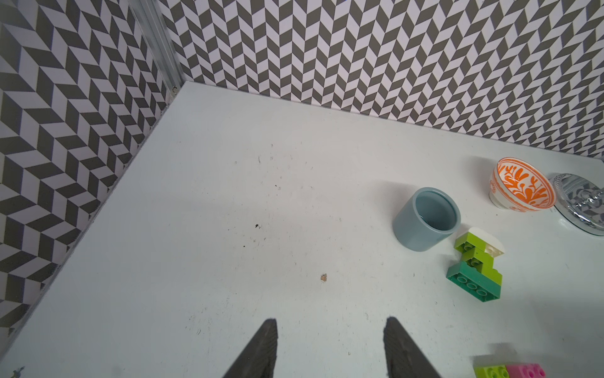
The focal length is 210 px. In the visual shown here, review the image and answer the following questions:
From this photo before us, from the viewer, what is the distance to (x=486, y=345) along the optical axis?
0.298 m

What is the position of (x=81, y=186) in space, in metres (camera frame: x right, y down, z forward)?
(-0.358, -0.025, 0.314)

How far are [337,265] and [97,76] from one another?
0.457m

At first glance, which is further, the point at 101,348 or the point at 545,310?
the point at 545,310

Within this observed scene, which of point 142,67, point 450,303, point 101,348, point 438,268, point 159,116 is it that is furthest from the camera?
point 159,116

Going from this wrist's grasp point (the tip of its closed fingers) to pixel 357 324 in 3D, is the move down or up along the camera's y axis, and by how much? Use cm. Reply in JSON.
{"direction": "down", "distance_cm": 10.3}

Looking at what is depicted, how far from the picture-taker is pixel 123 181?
340 millimetres

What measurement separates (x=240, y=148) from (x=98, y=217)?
0.758 feet

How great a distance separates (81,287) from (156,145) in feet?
0.770

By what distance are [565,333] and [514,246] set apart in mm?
135

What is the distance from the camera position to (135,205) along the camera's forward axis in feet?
1.058

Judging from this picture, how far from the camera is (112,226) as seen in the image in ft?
0.987

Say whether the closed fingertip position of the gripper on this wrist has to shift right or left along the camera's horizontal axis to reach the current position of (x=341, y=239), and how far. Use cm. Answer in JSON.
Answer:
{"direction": "right", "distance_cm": 3.5}

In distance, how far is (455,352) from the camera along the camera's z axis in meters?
0.287

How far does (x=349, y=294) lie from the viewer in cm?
30.5

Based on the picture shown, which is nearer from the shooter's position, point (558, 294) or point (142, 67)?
point (558, 294)

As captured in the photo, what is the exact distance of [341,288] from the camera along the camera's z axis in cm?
30.6

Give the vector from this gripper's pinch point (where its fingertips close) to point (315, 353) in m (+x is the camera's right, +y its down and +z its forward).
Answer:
(-0.008, 0.124, 0.167)

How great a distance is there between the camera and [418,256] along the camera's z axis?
0.351 m

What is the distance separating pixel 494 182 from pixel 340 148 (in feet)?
1.022

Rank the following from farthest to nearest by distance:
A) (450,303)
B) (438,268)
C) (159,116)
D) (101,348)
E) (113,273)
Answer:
(159,116) > (438,268) > (450,303) > (113,273) > (101,348)

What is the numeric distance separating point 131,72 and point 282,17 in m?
0.290

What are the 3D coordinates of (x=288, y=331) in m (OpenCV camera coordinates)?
(-0.041, 0.153, 0.269)

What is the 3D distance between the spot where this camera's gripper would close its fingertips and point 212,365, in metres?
0.228

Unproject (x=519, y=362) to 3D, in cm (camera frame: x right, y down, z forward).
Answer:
(27.9, 20.9, 29.3)

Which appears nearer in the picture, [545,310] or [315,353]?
[315,353]

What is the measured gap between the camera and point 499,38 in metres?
0.411
